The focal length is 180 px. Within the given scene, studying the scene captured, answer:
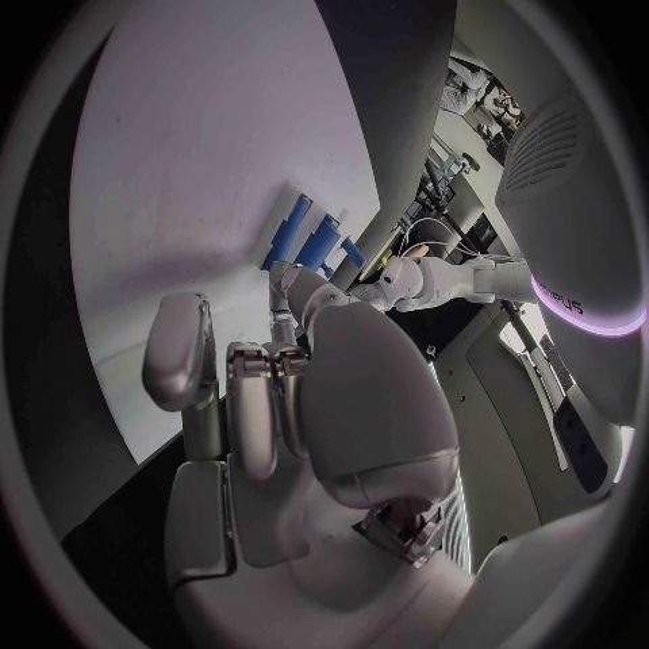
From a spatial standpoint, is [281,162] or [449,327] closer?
[281,162]

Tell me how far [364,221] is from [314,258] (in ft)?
0.634

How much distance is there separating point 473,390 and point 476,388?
0.126 feet

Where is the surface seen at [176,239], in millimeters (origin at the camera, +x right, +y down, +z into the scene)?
(-70, -33, 69)

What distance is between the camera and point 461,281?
18.25 inches

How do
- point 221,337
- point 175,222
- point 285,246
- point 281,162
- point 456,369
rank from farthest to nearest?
point 456,369
point 221,337
point 285,246
point 281,162
point 175,222

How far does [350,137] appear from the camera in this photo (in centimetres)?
11.5

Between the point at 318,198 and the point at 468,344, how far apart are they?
2.827 m

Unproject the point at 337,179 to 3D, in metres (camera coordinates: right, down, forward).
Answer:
(0.016, -0.106, 0.147)

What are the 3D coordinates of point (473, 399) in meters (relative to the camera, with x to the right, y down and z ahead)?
(1.838, 0.726, 1.641)

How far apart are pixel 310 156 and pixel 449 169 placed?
1.708m

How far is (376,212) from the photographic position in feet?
1.073

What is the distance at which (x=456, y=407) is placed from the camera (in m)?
1.820

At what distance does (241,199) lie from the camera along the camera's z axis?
87mm

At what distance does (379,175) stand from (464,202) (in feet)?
4.838

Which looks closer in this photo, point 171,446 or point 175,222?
point 175,222

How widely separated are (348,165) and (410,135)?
15.8cm

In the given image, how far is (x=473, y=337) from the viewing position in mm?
1995

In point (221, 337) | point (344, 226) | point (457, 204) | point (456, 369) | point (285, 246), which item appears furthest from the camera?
point (456, 369)

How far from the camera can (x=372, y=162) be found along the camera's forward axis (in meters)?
0.180

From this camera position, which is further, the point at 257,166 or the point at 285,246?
the point at 285,246

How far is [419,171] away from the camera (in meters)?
0.363

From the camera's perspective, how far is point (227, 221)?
0.090m
